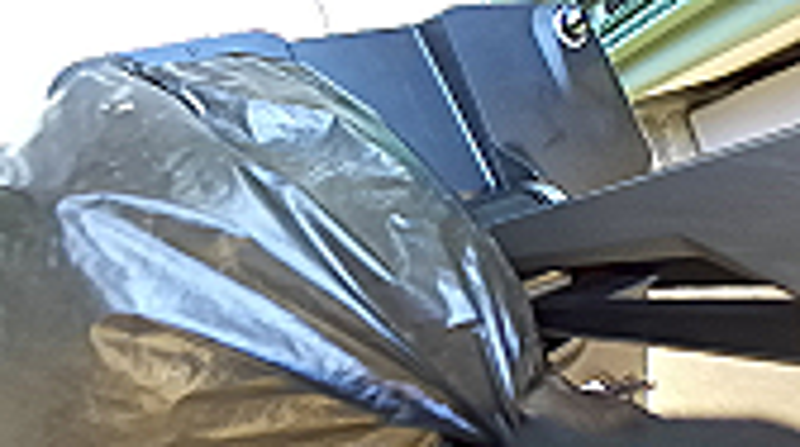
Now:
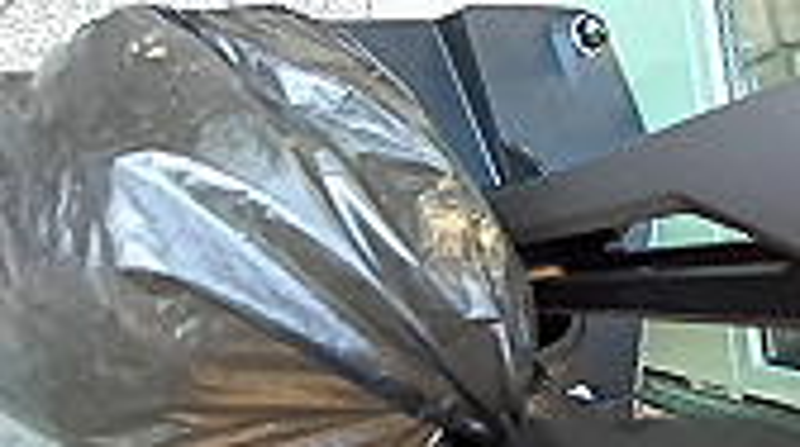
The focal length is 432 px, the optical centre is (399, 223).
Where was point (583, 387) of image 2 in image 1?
[597, 382]
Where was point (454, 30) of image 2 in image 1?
[435, 34]
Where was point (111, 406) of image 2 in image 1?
out of view
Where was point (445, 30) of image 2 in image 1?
[426, 34]
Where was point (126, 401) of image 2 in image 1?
out of view
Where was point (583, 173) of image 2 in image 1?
[583, 211]
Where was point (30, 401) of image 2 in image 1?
out of view
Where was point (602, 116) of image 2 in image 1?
[591, 108]
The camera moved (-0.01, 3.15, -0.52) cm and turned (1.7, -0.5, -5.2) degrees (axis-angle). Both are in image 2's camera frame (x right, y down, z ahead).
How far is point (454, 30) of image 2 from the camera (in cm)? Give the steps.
Match in image 1: (435, 34)
Lens distortion: small
Corrected for the turn = (435, 34) rotated by (-1.7, 0.5, 5.2) degrees = (455, 53)
Disparity in y = 53 − 30 = 23 px
Pixels from centre = 53 − 223 = -170 px
Depth = (focal length × move down − pixels from centre × move ahead) / disparity = (432 × 3.15 − (-170) × (-0.52)) / 23 = (1360.8 − 88.4) / 23 = 1272.4 / 23 = 55.3 cm
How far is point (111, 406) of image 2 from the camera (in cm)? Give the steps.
Match in image 1: out of view, so can't triangulate
Estimated depth ≈ 14.2 cm
